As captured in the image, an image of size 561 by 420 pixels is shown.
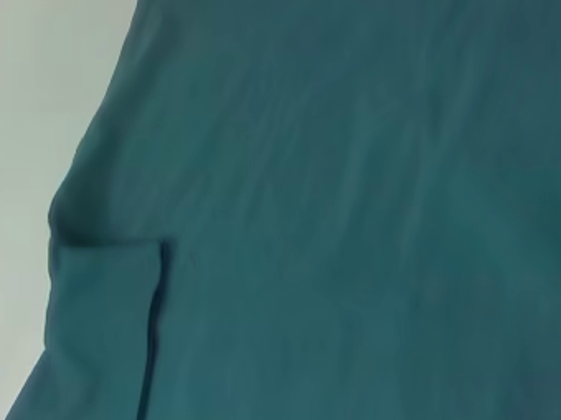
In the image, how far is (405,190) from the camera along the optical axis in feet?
1.371

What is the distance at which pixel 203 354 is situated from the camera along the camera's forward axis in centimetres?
47.2

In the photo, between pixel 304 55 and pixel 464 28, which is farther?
pixel 304 55

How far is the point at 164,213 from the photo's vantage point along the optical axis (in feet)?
1.771

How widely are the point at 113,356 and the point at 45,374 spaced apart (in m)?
0.055

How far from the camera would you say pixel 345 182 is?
0.446 metres

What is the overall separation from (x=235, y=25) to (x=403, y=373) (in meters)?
0.254

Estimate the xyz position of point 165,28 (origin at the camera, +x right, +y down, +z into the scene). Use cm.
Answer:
(-7.0, -11.1, 61.4)

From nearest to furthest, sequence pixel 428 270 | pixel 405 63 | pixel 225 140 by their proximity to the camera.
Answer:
pixel 428 270 → pixel 405 63 → pixel 225 140

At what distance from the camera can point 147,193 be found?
1.838 feet

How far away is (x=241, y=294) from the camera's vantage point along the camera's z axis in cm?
46.9

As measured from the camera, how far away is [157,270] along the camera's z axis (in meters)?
0.522

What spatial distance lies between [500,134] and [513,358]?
0.299 ft

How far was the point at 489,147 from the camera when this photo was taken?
39.4cm

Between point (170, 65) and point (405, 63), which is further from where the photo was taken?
point (170, 65)

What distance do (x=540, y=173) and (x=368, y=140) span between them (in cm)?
9.3

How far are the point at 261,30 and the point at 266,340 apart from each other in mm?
182

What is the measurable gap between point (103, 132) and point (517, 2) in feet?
0.929

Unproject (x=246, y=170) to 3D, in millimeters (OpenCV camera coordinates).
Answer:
(-17, -20, 502)

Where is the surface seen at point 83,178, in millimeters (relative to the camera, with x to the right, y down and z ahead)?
(-119, -19, 601)

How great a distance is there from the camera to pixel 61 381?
1.760 ft

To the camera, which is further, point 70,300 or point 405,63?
point 70,300

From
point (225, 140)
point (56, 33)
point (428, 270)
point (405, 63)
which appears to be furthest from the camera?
point (56, 33)
